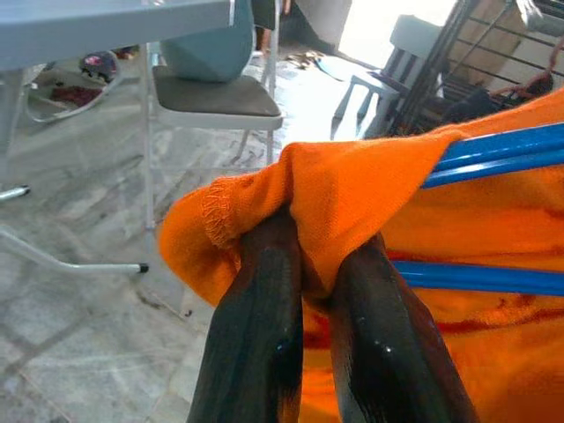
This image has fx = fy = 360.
| lens-to-point at (148, 270) distance | 1.00 m. |
| the orange cloth seen at (345, 193) depth estimate | 0.07 m. |
| blue bar position in the image | (493, 150) |
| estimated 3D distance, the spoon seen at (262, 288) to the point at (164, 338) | Not in view. |
| the point at (512, 113) depth | 0.11 m. |
